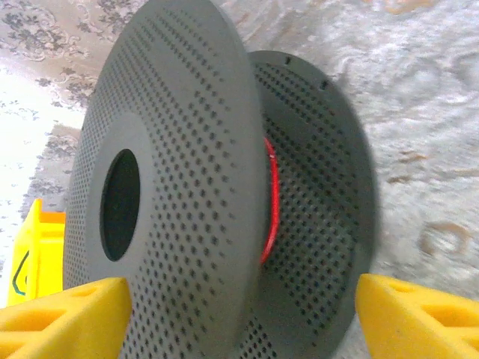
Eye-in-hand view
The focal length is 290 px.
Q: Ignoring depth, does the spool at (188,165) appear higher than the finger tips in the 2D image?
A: yes
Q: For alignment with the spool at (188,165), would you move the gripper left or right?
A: left
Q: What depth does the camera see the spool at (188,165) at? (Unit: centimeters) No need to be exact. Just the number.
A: 9
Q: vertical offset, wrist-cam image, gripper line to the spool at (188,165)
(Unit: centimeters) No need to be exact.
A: up by 4
